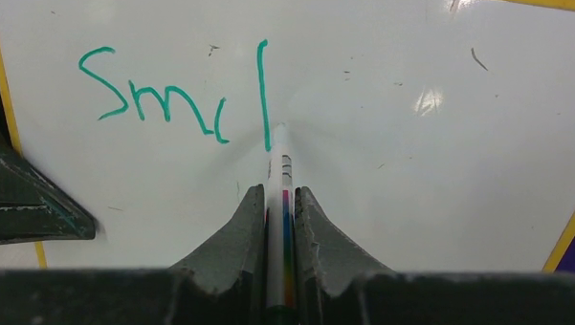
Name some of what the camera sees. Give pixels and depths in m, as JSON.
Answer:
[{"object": "whiteboard", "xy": [456, 156], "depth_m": 0.232}, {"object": "white marker", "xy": [284, 171], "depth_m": 0.156}]

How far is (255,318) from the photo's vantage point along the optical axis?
0.090 meters

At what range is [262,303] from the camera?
97mm

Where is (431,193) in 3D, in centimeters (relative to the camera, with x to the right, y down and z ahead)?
(8.5, 1.8, 24.4)

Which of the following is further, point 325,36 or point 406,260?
point 406,260

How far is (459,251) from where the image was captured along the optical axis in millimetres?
259

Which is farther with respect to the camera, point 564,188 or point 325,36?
point 564,188

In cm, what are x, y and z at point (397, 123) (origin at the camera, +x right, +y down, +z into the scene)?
(6.0, -2.1, 22.6)

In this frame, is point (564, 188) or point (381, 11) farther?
point (564, 188)

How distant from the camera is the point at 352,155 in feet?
0.781

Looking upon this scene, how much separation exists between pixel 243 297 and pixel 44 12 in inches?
8.76

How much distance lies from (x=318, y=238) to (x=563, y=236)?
0.700 ft

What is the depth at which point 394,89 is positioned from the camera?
0.711ft

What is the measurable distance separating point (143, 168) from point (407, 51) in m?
0.170

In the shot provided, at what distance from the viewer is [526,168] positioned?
9.07 inches

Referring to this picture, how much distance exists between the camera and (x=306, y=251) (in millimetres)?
90

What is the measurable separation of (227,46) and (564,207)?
210 millimetres

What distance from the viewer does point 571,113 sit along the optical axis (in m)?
0.213
